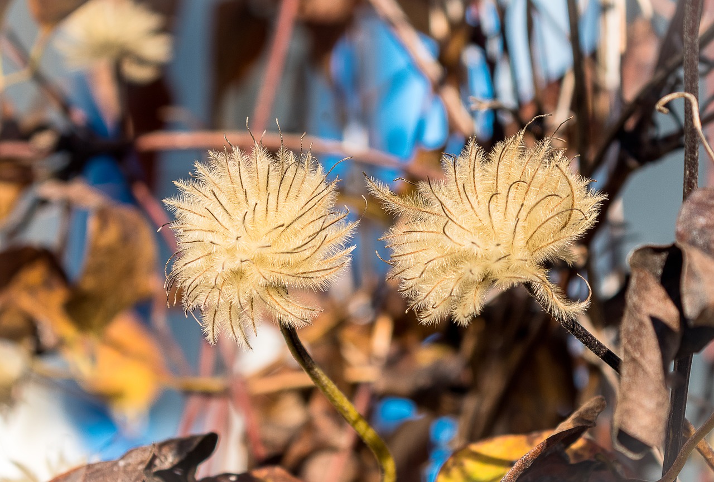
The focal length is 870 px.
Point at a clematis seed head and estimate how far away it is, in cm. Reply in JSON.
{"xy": [487, 229], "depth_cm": 17.8}
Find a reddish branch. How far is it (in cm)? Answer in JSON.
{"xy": [275, 143], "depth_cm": 30.1}
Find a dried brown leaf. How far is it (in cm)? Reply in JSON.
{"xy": [647, 348], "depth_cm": 17.3}
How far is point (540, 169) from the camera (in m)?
0.182
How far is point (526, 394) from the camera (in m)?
0.268
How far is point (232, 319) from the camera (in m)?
0.181
